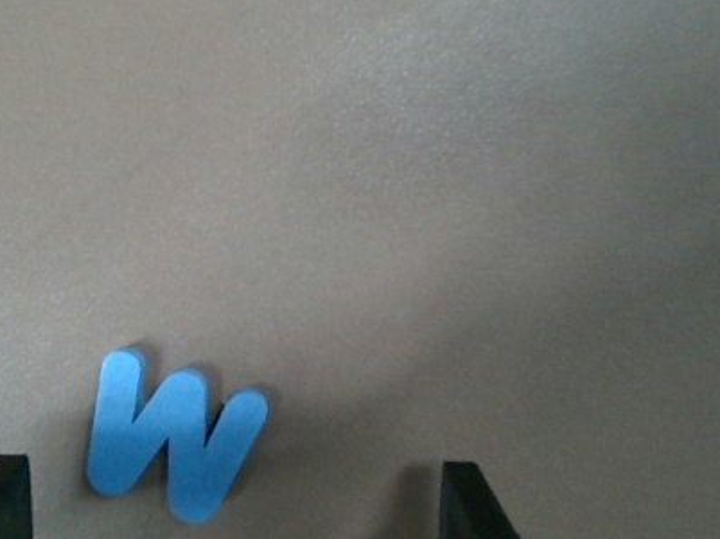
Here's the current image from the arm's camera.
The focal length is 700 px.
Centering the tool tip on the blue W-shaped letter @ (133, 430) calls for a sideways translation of 22 millimeters left.
